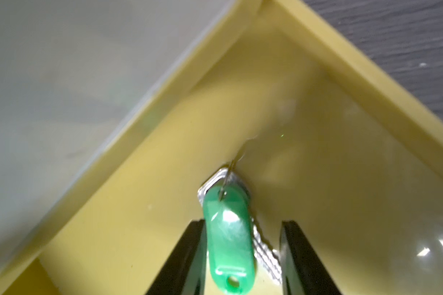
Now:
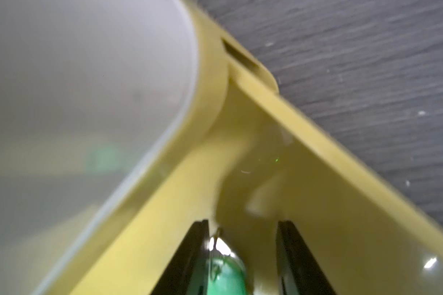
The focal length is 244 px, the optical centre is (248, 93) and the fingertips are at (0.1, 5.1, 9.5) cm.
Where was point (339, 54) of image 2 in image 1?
[352, 7]
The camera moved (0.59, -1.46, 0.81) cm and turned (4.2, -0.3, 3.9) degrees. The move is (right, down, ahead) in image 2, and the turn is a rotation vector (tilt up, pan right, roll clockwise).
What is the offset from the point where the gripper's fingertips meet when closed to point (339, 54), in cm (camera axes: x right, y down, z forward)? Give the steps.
In image 1: (352, 7)
Lens distortion: small, but non-square pixels can throw off triangulation
Estimated depth ≈ 9.6 cm
Right of the camera = (x - centre x) * depth / focal length = (339 - 248) * 9.6 / 244 = 3.6 cm
Down from the camera = (y - centre y) * depth / focal length = (54 - 93) * 9.6 / 244 = -1.5 cm
Offset = (right, down, depth) - fingertips = (3.6, -1.5, 9.6) - (0.1, 5.1, 9.5) = (3.5, -6.6, 0.1) cm
Between the fingers? no
